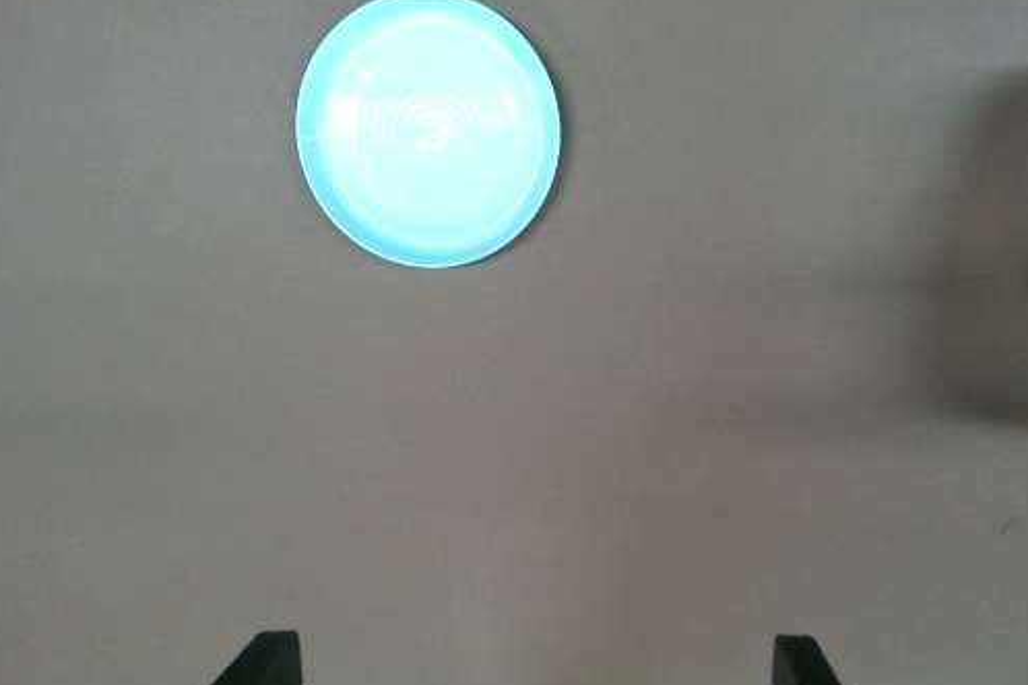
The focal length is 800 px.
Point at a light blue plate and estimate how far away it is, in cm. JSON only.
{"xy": [426, 110], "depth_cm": 55.9}
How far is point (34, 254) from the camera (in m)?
0.602
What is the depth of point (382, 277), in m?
0.595
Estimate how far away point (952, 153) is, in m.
0.558
